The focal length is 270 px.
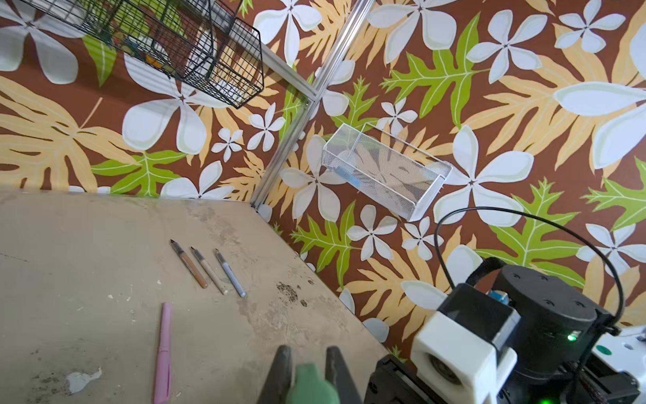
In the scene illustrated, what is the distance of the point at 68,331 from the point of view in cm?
28.6

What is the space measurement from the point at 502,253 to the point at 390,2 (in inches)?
26.47

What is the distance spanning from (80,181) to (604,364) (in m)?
0.75

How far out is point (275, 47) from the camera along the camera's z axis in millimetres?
655

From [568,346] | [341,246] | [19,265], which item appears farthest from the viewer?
[341,246]

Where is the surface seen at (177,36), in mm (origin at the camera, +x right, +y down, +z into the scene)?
(-252, -266, 456)

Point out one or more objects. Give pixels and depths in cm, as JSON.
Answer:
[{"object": "long pink pen", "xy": [163, 352], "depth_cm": 32.1}, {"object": "short green plastic cap", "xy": [312, 401], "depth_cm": 5.9}]

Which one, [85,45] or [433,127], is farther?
[433,127]

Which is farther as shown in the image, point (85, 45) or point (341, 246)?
point (341, 246)

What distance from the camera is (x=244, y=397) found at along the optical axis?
349 millimetres

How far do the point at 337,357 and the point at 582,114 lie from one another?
28.58 inches

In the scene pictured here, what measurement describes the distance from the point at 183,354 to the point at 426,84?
743mm

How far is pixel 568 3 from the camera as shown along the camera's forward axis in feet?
1.92

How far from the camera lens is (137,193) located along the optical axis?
23.22 inches

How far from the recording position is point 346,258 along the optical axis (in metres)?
0.79

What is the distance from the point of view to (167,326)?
0.35 meters

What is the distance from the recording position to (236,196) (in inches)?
33.90

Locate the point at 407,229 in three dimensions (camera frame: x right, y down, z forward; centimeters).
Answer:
(21.8, 7.0, 71.0)
